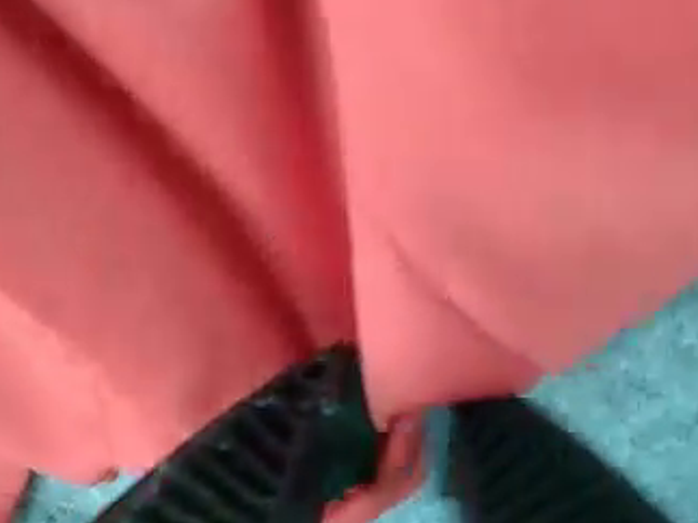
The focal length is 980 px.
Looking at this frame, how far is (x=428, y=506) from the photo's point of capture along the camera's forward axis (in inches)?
7.64

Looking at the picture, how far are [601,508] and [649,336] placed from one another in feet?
0.178

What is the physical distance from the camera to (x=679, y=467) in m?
0.165

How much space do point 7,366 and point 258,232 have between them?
0.067 metres

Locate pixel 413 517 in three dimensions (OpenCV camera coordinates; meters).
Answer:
(0.013, 0.052, 0.198)

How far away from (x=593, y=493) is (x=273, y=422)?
38mm

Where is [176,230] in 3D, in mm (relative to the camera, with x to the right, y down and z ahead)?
(-27, -5, 158)

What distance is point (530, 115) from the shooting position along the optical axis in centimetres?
12.2

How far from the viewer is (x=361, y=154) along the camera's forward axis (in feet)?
0.437

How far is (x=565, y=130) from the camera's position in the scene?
12.2cm

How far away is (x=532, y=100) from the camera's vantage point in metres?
0.121

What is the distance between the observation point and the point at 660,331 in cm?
14.6

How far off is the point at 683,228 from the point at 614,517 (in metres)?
0.046

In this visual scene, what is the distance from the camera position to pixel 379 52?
124 mm

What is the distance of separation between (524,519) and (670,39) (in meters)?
0.058

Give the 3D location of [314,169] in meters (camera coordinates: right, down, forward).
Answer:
(-0.005, -0.013, 0.142)

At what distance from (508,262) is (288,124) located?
0.120 feet

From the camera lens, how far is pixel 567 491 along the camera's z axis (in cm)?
10.3
